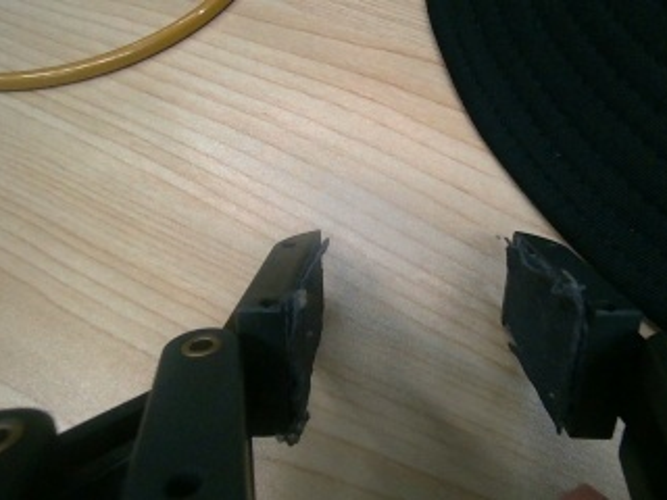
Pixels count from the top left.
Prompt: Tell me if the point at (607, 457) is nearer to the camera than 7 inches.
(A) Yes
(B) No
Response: (A) Yes

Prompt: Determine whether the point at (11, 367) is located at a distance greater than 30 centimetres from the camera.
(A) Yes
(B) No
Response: (B) No

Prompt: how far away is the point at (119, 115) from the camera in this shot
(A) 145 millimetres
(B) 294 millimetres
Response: (A) 145 millimetres

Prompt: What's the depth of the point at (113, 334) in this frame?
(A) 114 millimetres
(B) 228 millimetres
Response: (A) 114 millimetres

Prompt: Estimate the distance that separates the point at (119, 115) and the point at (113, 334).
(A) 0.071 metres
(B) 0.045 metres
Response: (A) 0.071 metres

